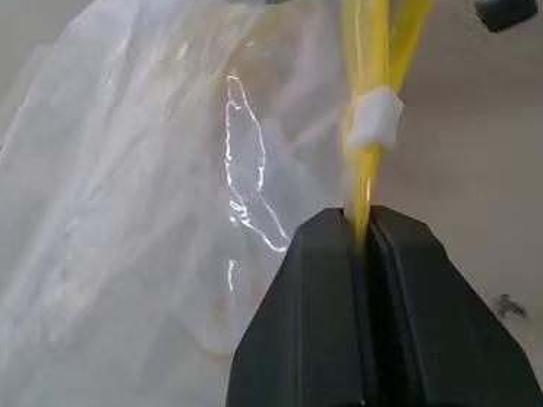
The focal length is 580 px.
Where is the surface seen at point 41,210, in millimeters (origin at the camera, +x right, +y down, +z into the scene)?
(-86, 3, 220)

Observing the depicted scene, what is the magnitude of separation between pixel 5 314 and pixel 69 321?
3.0 cm

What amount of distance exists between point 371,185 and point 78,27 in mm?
227

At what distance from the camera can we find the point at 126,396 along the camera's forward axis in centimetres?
16.5

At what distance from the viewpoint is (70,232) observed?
0.673 ft

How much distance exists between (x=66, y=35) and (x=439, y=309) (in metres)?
0.257

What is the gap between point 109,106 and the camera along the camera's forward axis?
0.232 m

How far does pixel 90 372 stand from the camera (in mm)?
173

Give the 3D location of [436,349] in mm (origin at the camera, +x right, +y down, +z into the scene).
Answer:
(18, 16, 64)

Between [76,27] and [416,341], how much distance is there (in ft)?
0.847

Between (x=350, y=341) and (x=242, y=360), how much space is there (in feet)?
0.043

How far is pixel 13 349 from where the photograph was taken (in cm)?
18.9

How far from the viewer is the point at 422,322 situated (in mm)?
66

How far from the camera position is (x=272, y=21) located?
0.576ft

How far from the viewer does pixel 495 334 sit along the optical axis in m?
0.066

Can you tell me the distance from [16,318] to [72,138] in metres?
0.075

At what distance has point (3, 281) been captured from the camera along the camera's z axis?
0.208 meters

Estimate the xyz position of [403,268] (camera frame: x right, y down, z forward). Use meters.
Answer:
(0.017, 0.008, 0.074)
